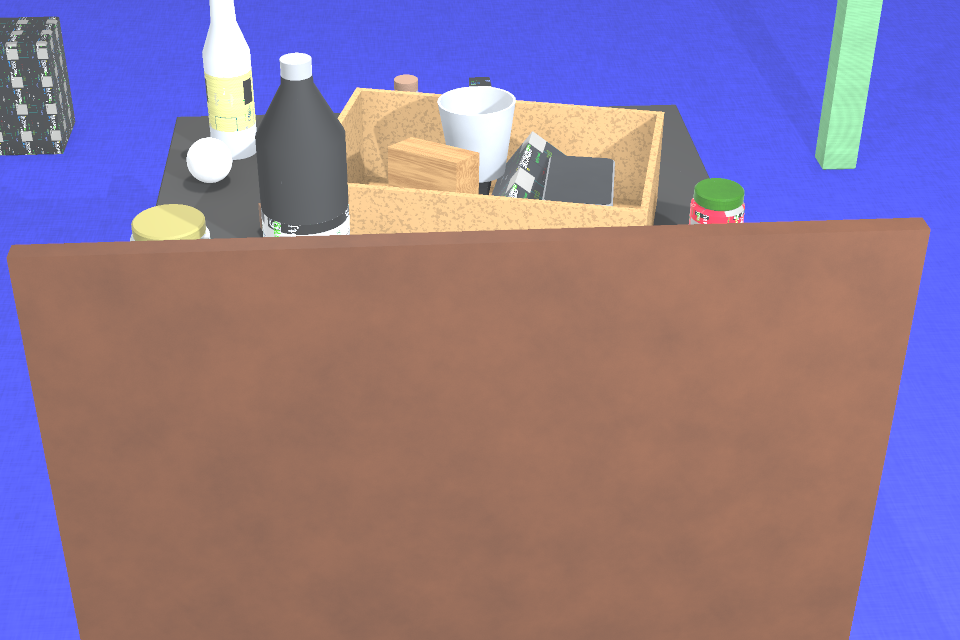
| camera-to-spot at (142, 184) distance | 345 cm |
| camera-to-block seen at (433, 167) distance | 165 cm |
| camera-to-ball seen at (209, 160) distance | 180 cm |
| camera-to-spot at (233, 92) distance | 184 cm |
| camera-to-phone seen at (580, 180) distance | 164 cm |
